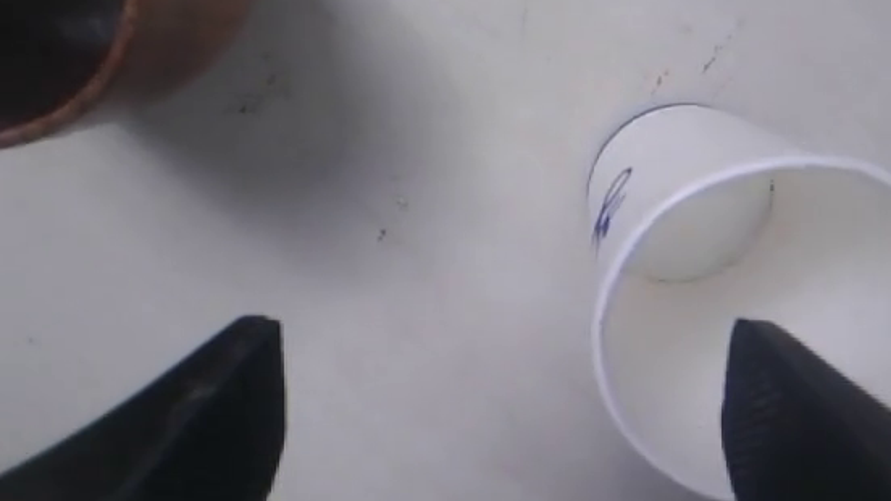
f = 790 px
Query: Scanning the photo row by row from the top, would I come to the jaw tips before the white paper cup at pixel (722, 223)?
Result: no
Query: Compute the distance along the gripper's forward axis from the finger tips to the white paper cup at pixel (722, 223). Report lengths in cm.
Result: roughly 10.2 cm
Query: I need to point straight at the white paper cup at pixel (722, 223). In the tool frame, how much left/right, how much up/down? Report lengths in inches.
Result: 2.4 in right, 0.9 in down
